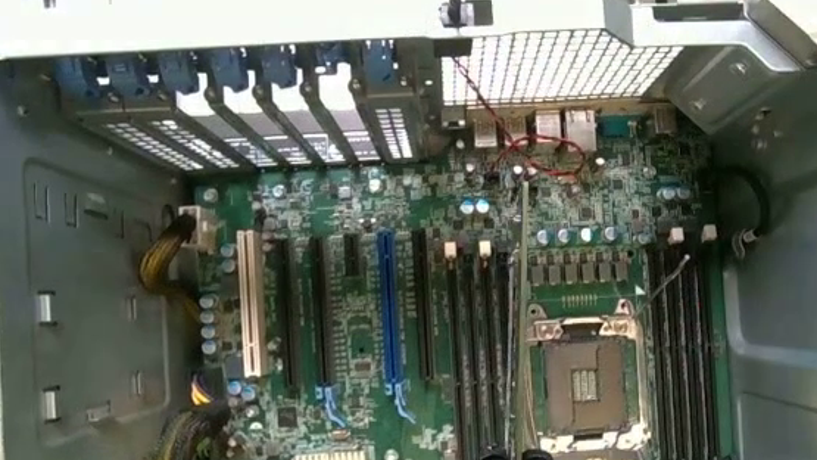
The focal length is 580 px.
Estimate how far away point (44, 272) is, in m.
0.231
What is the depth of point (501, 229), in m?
0.359
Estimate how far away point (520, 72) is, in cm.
27.5
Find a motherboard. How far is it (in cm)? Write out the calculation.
Position in the image: (365, 322)
Opposite edges: (202, 349), (722, 320)
Size in pixels = sqrt((722 - 202)**2 + (349 - 320)**2) = 521 px
Actual size ~ 31.8 cm
Distance = focal length * actual size / size in pixels = 580 * 31.8 / 521 = 35.4 cm
